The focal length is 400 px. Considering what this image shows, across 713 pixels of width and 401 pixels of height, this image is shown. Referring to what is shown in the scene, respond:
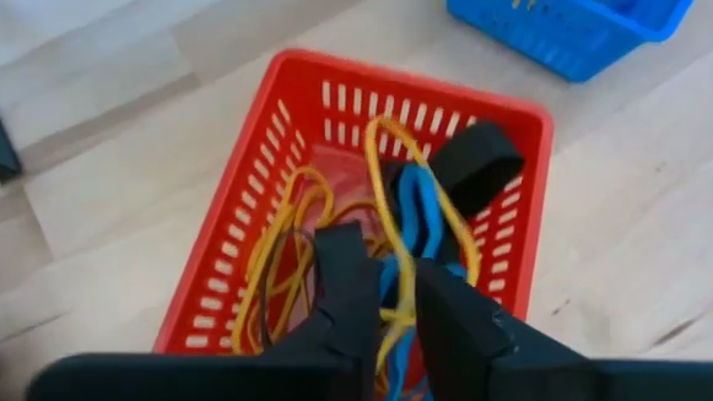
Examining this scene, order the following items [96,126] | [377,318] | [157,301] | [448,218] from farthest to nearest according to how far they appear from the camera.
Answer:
[96,126] → [157,301] → [448,218] → [377,318]

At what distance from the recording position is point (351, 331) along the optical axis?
0.214ft

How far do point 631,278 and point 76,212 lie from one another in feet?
0.913

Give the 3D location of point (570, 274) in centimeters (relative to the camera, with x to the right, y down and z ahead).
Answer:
(10.3, 3.6, 19.0)

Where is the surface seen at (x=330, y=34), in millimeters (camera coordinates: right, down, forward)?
(-15, -97, 235)

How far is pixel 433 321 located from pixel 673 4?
0.612ft

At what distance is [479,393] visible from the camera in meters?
0.062

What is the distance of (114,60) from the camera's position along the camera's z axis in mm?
231

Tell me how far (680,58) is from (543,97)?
0.286 feet

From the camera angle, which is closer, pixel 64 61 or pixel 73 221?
pixel 73 221

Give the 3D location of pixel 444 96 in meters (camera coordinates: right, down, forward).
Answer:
(0.035, -0.041, 0.158)

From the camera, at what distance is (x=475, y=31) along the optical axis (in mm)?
235

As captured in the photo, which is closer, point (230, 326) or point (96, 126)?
point (230, 326)

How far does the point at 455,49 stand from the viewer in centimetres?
23.1

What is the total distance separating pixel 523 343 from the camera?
0.201 ft

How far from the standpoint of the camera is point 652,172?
0.206 metres

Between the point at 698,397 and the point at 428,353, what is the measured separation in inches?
2.31

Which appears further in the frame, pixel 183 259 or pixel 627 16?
pixel 627 16

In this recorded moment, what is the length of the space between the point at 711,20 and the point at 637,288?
0.175 m

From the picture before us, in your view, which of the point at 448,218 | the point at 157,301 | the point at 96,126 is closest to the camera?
the point at 448,218

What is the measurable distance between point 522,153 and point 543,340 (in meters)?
0.108

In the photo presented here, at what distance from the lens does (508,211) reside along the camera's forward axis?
0.158 m

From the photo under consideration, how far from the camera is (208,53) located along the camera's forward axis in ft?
0.760
